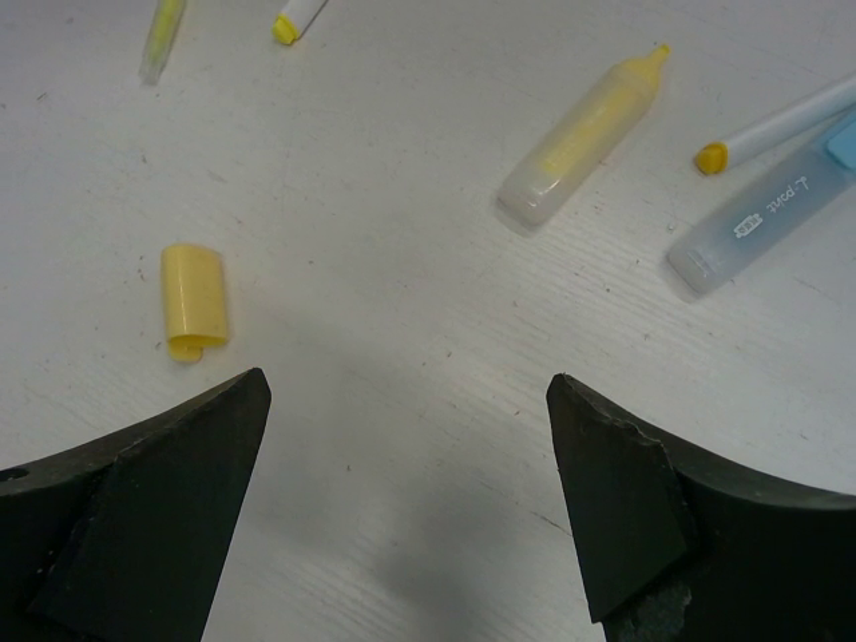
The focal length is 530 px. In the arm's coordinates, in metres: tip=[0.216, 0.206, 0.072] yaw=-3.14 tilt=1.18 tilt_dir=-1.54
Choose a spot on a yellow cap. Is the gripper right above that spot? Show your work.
Yellow cap: pixel (191, 268)
Where the gripper would land: (422, 413)
Gap right in the image ≈ -0.090 m
Gap up in the image ≈ 0.055 m
Image right, in the arm's axes = (cos(yaw), sin(yaw)) = (cos(-3.14), sin(-3.14)) = (-1.000, -0.002)
Image up, in the arm's axes = (-sin(yaw), cos(yaw)) = (0.002, -1.000)
Move = gap right * image right + gap up * image up = -0.090 * (-1.000, -0.002) + 0.055 * (0.002, -1.000) = (0.090, -0.055) m
Target = tip + move = (0.216, 0.206) + (0.090, -0.055) = (0.306, 0.151) m
Length of the move = sqrt(0.090^2 + (-0.055)^2) = 0.105 m
Lined up (within 0.02 m)? 0.105 >= 0.02, so no
